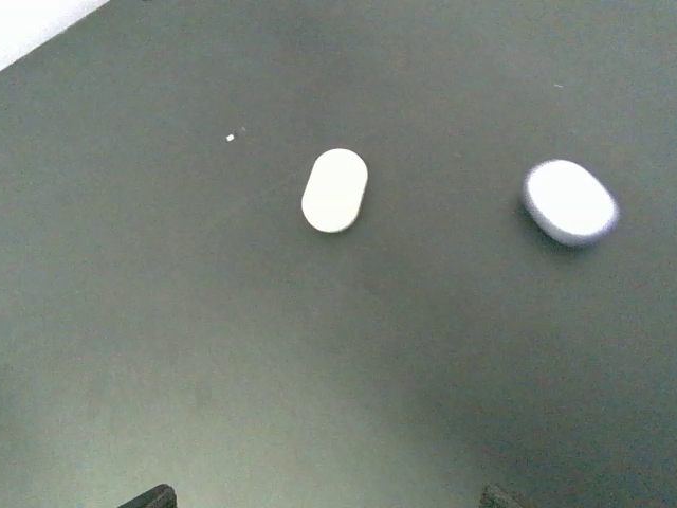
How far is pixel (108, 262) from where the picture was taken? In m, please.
0.340
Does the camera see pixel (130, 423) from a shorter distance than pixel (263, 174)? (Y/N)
Y
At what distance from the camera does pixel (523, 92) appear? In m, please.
0.392
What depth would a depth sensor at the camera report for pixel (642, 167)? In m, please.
0.346
